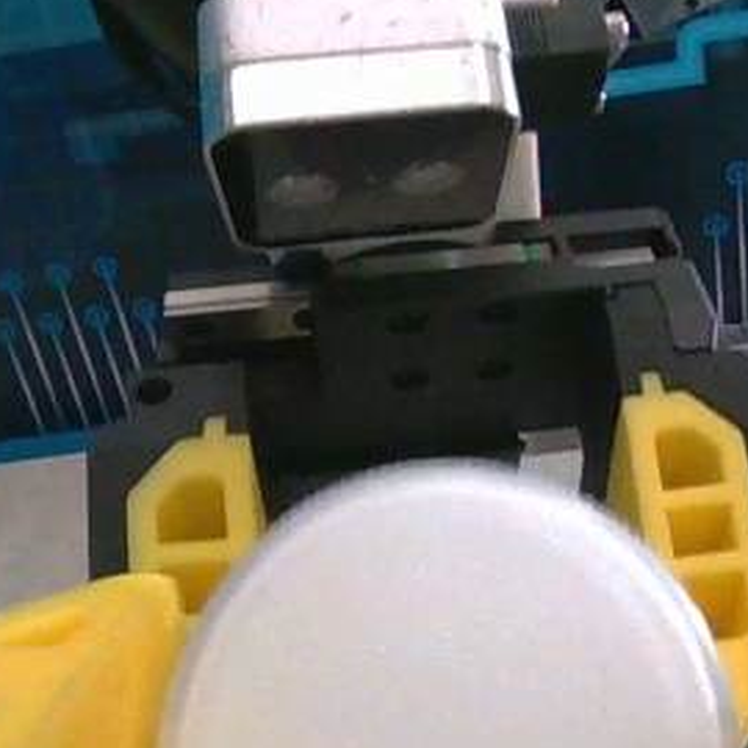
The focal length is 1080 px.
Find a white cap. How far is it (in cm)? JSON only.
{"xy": [444, 693], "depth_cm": 7.0}
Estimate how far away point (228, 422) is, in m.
0.176
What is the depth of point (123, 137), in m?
0.746
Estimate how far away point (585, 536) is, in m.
0.074
